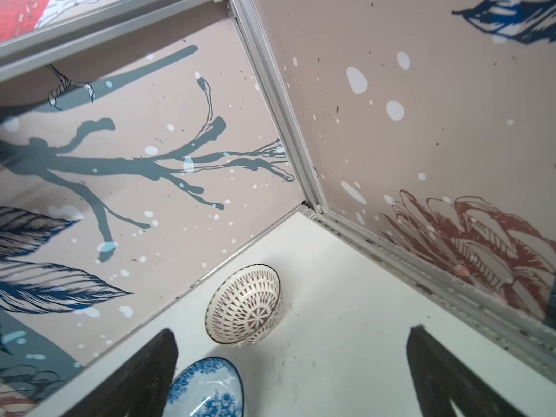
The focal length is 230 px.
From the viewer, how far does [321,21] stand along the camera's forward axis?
0.28 meters

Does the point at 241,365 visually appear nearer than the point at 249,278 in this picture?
Yes

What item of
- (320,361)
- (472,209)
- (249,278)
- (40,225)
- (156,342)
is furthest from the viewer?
(40,225)

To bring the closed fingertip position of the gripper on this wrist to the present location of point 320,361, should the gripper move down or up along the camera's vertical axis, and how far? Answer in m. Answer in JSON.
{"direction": "down", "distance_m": 0.121}

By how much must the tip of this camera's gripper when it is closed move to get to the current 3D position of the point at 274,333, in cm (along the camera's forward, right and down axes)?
(23.6, -0.8, 11.5)

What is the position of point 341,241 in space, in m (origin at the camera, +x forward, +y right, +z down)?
(0.413, 0.115, 0.055)

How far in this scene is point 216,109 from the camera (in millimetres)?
456

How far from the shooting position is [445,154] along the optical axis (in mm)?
236

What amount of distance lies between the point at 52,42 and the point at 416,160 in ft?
1.56

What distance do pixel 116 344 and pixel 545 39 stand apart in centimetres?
70.6

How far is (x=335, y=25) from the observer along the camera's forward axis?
265mm

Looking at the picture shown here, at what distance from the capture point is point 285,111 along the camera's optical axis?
1.551 ft

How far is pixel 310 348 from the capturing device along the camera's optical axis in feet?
0.96

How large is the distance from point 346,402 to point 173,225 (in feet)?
1.34

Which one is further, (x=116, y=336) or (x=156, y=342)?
(x=116, y=336)

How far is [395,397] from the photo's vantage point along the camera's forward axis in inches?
8.85

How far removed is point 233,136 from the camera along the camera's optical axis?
0.48m

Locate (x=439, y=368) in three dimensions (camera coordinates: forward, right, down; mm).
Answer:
(68, 49, 45)

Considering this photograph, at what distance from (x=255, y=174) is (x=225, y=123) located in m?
0.12

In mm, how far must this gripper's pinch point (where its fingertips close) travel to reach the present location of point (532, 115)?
227

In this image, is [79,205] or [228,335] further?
[79,205]

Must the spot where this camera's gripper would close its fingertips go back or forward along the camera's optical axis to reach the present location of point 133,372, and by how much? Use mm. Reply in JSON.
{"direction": "back", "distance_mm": 19}

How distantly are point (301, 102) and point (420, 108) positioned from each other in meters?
0.23

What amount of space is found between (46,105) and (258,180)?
1.156 ft

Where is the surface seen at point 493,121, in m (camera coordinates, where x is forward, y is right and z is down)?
(0.184, 0.181, -0.068)

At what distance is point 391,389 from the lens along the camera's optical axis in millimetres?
231

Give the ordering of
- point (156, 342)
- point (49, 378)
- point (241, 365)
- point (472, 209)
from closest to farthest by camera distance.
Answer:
point (156, 342), point (472, 209), point (241, 365), point (49, 378)
